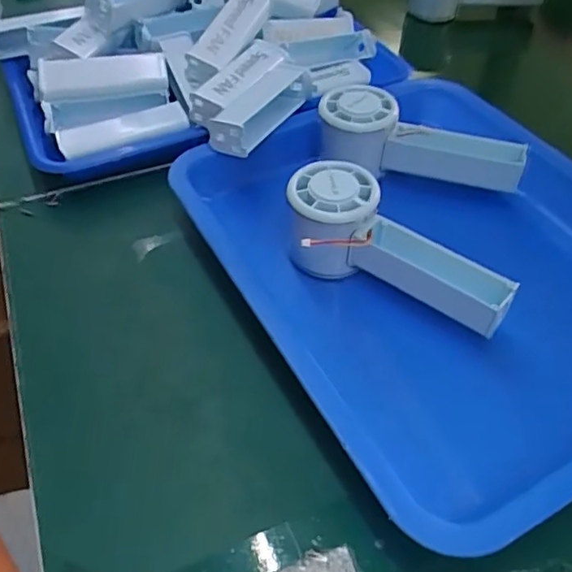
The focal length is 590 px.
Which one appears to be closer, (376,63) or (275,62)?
(275,62)

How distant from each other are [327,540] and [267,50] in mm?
381

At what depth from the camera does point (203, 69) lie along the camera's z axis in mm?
468

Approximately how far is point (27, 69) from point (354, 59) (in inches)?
11.88

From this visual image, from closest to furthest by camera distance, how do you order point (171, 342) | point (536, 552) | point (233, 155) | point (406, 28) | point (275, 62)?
1. point (536, 552)
2. point (171, 342)
3. point (233, 155)
4. point (275, 62)
5. point (406, 28)

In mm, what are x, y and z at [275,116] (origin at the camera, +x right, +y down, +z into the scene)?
(-8, -130, 453)

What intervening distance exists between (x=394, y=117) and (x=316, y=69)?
13.2cm

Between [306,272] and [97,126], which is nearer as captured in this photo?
[306,272]

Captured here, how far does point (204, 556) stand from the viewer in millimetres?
281

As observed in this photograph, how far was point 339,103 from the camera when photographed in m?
0.42

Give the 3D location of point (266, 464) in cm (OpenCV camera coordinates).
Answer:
(-1.0, 9.4, 31.0)

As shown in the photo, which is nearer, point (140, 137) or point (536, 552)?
point (536, 552)

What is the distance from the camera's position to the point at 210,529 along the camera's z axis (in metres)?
0.29

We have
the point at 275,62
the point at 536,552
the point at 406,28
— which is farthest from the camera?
the point at 406,28

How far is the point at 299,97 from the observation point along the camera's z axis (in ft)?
1.57

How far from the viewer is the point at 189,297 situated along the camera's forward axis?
37.6 centimetres

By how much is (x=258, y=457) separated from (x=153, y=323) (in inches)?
4.51

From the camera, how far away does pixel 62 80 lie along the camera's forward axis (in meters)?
0.48

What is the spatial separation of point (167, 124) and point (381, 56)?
0.732 ft

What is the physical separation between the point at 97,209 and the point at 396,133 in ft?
0.76

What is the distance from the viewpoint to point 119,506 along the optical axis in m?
0.30

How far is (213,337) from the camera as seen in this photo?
35.4cm

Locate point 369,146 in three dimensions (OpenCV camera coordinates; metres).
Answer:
(0.061, -0.102, 0.430)
